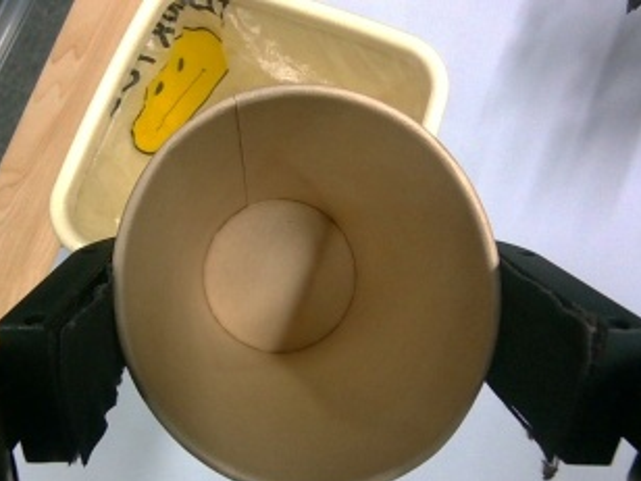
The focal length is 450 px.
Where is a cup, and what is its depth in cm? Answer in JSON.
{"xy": [306, 313], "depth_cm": 15.7}
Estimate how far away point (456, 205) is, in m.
0.09
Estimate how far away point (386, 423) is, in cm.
9.2
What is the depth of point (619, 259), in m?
0.33
